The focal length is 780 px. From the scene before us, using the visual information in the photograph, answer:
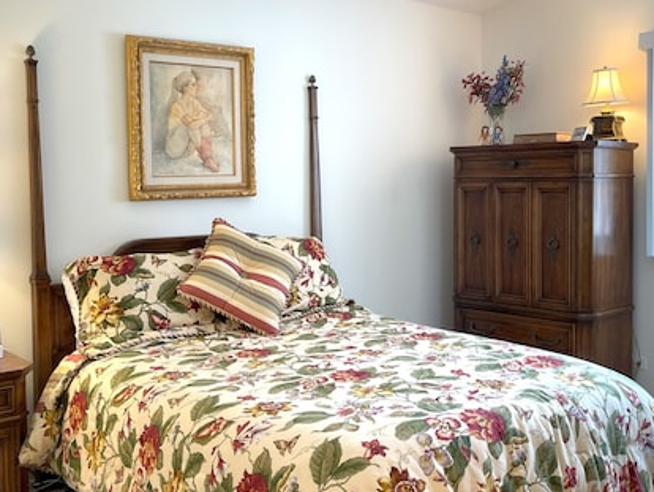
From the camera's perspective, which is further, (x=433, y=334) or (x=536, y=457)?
(x=433, y=334)

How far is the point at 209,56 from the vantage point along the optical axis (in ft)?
12.3

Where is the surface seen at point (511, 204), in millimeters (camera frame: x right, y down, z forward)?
(1005, -224, 4187)

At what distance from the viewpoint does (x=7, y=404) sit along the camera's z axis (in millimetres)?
2936

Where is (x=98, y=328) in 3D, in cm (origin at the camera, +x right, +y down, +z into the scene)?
(-90, 32, 314)

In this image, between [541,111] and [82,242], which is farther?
[541,111]

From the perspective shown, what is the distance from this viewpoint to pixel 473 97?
191 inches

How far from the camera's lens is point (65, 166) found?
3400mm

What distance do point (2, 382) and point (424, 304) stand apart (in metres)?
2.55

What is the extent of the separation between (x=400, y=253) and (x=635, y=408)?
7.14ft

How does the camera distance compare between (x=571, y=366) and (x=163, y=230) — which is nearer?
(x=571, y=366)

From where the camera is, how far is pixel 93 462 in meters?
2.75

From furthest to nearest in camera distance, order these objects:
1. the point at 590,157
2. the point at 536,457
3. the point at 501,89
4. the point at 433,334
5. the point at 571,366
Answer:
the point at 501,89
the point at 590,157
the point at 433,334
the point at 571,366
the point at 536,457

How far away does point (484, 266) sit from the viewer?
4.35m

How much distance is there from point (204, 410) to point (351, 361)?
2.10 feet

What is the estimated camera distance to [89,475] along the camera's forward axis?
277 centimetres

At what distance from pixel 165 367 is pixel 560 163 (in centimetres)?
226

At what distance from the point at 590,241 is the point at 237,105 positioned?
1.91 meters

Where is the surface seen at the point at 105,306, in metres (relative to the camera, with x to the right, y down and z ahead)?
(-0.89, 0.24, 3.17)

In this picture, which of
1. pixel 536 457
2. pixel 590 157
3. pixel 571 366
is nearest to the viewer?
pixel 536 457

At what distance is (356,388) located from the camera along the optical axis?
2447mm

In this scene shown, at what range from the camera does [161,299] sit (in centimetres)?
327

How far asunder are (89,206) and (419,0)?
2.31 m
